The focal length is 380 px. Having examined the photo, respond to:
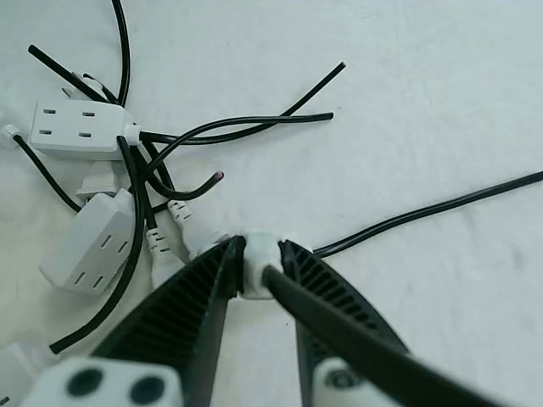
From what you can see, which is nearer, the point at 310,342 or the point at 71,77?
the point at 310,342

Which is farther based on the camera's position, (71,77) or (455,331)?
(71,77)

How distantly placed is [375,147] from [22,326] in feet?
0.727

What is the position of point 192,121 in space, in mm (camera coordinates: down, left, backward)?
(-52, 56, -244)

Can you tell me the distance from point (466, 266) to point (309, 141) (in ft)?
0.363

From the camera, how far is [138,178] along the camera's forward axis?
21.1 centimetres

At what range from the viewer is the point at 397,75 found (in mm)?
243

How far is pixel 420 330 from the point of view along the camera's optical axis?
0.190 meters

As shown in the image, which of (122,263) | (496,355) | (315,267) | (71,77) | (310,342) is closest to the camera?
(310,342)

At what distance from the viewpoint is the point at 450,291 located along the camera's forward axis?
195mm

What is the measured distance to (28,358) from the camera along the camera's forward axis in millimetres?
202

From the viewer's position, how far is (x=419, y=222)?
20.9cm

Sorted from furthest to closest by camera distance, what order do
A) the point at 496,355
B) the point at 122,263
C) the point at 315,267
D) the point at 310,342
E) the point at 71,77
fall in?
the point at 71,77, the point at 122,263, the point at 496,355, the point at 315,267, the point at 310,342

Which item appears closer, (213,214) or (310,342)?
(310,342)

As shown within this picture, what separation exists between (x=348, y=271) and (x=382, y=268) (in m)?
0.018

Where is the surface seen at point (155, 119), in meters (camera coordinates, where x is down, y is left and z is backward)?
(-0.054, 0.080, -0.246)

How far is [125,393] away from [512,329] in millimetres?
186

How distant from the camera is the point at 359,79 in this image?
0.801 feet

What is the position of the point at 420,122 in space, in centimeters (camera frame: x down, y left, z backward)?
(-4.9, -8.4, -23.0)

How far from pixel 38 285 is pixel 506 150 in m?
0.275

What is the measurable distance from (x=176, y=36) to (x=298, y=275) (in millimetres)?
223

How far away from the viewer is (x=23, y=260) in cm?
22.1

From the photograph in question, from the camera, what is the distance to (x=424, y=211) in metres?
0.208
